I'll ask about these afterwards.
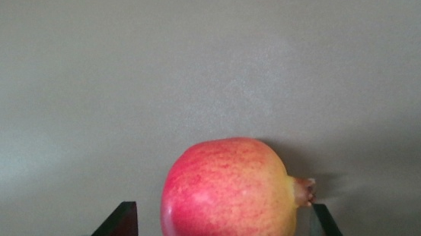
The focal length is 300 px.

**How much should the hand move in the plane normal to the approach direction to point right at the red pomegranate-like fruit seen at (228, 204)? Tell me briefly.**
Slide 0.002 meters right and 0.016 meters up.

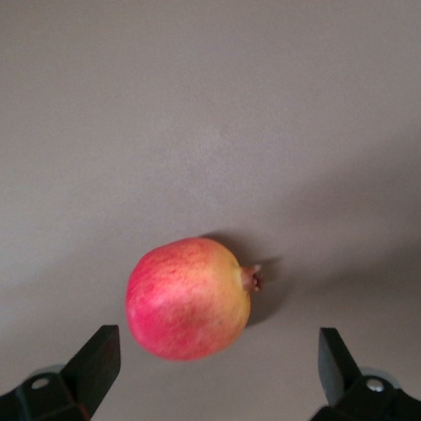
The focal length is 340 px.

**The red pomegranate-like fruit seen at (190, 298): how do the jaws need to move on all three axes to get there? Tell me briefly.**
That's 0.018 meters left, 0.011 meters up and 0.020 meters forward.

